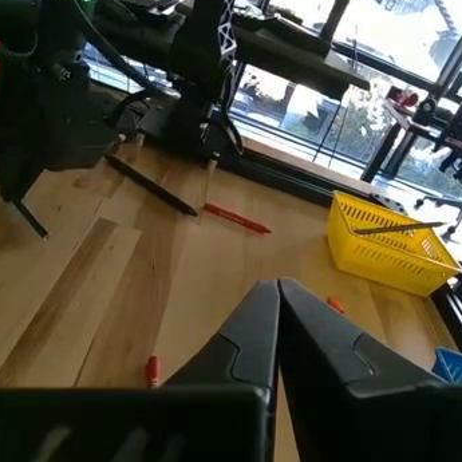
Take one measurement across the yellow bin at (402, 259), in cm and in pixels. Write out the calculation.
Actual span ≈ 16.2 cm
Edges: (328, 227), (461, 271)
Span in the image = √((461 − 328)² + (271 − 227)²) = 140 px
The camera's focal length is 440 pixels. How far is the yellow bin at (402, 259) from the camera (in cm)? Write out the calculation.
Distance = focal length × actual span ÷ span in the image = 440 × 16.2 ÷ 140 = 50.9 cm
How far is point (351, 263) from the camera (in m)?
0.504
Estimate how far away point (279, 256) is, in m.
0.490
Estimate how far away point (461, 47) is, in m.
3.340
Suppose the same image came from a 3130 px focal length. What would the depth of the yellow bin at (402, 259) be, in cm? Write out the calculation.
Distance = focal length × actual span ÷ span in the image = 3130 × 16.2 ÷ 140 = 362.2 cm
